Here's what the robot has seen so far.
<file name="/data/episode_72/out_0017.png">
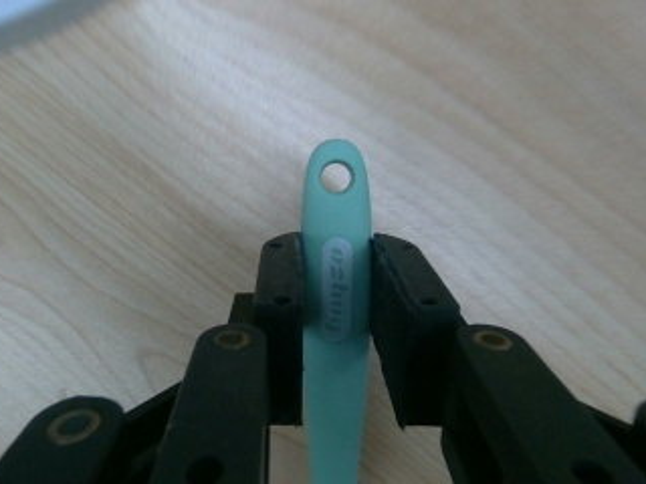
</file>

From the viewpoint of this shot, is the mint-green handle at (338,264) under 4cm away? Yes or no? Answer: no
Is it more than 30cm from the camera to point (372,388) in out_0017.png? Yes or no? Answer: no
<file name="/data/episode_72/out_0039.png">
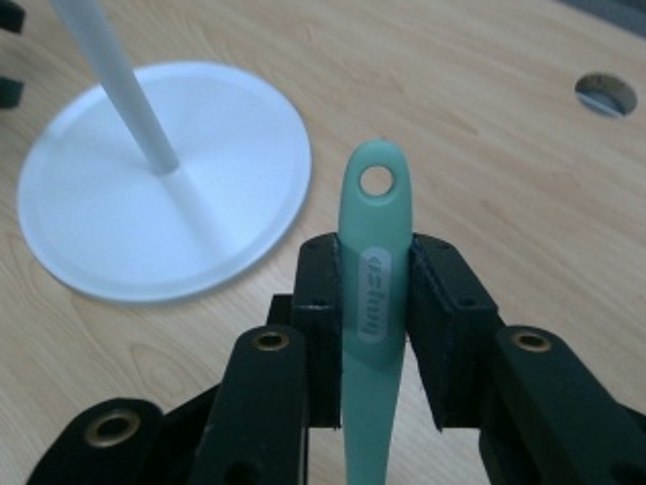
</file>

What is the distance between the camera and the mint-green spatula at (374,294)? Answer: Its depth is about 10.5cm.
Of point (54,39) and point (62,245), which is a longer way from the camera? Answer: Probably point (54,39).
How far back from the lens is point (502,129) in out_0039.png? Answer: It's 34.3cm away.
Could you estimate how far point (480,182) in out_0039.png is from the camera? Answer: I'd estimate 32.2cm.
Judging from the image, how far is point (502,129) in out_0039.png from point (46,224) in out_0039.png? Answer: My estimate is 33.9cm.
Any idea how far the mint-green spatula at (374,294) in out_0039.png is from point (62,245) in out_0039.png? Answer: They're about 26.5cm apart.
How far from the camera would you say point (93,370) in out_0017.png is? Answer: I'd say 12.8cm.
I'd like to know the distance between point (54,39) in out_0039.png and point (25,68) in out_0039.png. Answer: approx 3.8cm
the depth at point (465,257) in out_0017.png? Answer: 13.3cm.
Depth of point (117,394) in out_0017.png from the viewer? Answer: About 12.9cm.
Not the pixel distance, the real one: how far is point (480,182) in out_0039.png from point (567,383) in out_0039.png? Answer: Close to 28.3cm.
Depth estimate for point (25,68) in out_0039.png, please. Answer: About 38.5cm from the camera.
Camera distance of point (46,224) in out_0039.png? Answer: It's roughly 30.2cm from the lens.
